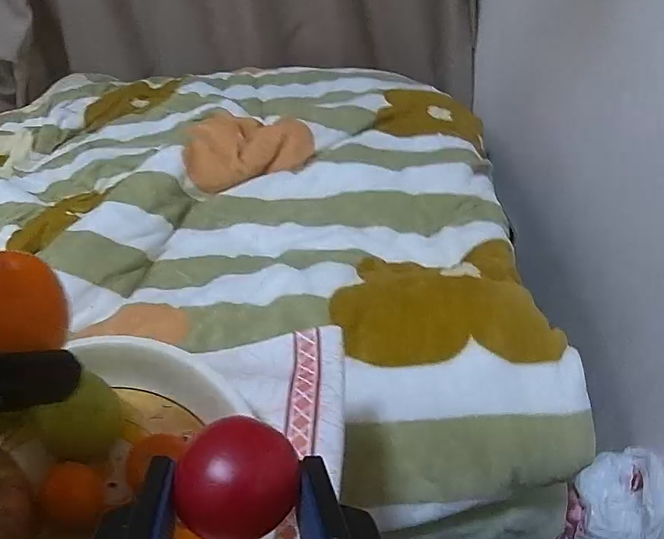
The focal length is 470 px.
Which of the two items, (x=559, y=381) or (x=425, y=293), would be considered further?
(x=425, y=293)

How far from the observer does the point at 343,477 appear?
36.7 cm

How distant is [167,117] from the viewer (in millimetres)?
917

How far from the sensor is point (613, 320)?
60.8 cm

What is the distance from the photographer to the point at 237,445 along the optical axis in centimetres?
10.2

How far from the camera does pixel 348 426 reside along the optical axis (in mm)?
374

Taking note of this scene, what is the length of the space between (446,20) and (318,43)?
1.177 feet

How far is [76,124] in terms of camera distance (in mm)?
923

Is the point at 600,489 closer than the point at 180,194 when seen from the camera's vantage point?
Yes

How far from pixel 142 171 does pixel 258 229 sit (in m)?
0.214

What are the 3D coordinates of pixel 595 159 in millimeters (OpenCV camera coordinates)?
(417, -187, 636)

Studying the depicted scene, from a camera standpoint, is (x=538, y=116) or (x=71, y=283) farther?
(x=538, y=116)

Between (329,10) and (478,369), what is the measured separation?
1087mm

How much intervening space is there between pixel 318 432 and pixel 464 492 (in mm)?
197

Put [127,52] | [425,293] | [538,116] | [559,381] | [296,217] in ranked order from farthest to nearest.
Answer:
1. [127,52]
2. [538,116]
3. [296,217]
4. [425,293]
5. [559,381]

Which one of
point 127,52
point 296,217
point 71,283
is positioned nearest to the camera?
point 71,283

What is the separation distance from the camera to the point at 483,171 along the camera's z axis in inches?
29.37

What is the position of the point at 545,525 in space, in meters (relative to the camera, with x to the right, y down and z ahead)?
(0.262, 0.270, 0.437)

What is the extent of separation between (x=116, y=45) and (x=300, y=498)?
1373 millimetres

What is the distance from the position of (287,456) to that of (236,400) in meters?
0.119

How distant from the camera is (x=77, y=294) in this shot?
20.83 inches

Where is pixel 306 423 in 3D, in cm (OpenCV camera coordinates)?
(-1.2, 8.3, 24.4)

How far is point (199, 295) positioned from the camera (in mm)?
525
